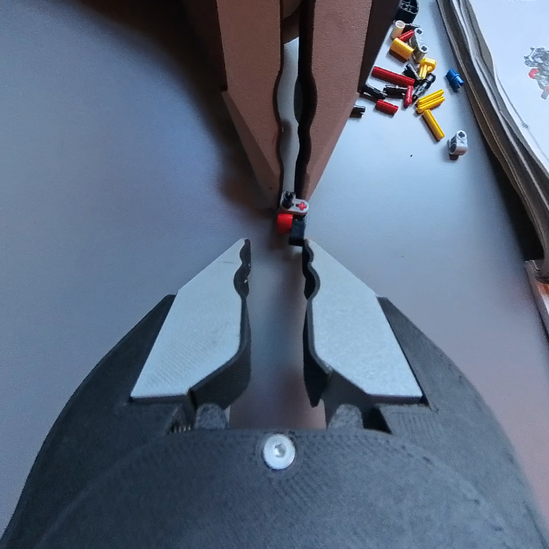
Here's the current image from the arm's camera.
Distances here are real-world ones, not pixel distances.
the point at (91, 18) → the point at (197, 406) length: 25.5 cm
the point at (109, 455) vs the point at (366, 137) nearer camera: the point at (109, 455)
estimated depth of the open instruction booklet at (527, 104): 17.7 cm
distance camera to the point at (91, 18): 17.6 cm
